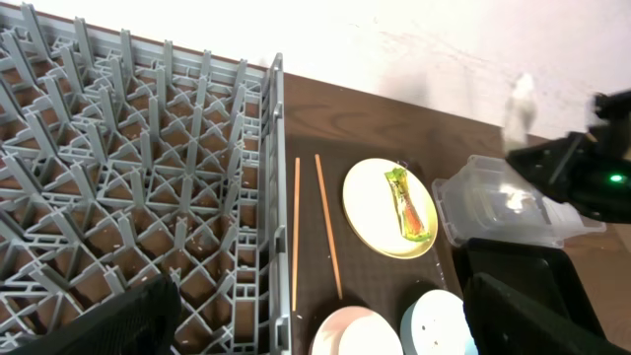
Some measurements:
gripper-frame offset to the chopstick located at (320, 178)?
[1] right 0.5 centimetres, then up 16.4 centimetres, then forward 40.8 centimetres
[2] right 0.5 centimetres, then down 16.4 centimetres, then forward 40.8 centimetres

[2] right 0.5 centimetres, then down 16.4 centimetres, then forward 40.8 centimetres

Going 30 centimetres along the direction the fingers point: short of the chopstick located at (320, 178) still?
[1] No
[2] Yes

[2] Yes

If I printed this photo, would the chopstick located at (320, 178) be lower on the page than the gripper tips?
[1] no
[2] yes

[1] no

